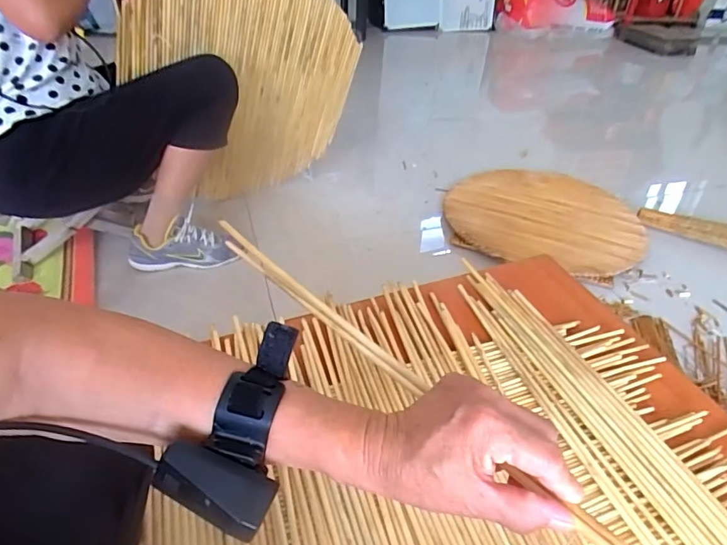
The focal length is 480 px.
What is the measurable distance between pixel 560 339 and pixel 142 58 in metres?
0.97

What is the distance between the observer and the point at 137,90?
3.373 ft

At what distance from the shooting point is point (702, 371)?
0.96 metres

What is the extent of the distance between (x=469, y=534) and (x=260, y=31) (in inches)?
42.92

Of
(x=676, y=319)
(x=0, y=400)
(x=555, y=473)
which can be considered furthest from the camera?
(x=676, y=319)

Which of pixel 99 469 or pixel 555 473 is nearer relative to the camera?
pixel 555 473

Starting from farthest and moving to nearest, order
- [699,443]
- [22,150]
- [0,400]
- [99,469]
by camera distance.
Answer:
[22,150] → [699,443] → [99,469] → [0,400]

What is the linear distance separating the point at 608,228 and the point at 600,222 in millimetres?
35

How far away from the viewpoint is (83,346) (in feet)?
1.03

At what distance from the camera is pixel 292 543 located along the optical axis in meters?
0.47

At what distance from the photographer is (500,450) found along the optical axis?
271mm

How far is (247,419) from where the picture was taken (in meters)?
0.31

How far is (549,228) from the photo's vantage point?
136.2 cm

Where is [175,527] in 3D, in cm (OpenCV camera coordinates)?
(-18.0, 24.8, 47.4)

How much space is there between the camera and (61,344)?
0.31m

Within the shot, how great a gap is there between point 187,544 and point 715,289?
1327 mm

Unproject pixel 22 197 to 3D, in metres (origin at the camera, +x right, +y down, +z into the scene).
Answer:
(-0.644, -0.139, 1.002)

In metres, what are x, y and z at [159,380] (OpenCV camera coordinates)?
(-0.128, 0.070, 0.318)

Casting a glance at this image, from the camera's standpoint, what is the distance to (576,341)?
689 mm

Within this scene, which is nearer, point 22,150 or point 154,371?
point 154,371

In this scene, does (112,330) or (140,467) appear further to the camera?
(140,467)

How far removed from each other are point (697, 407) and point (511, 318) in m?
0.27

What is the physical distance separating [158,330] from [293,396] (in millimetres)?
104
